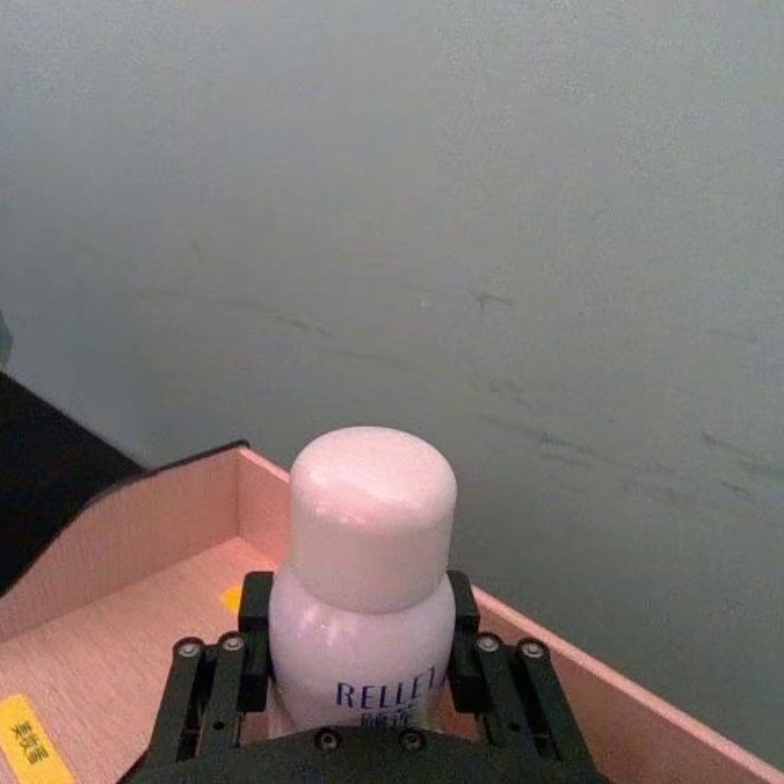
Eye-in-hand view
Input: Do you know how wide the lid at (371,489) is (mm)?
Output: 31
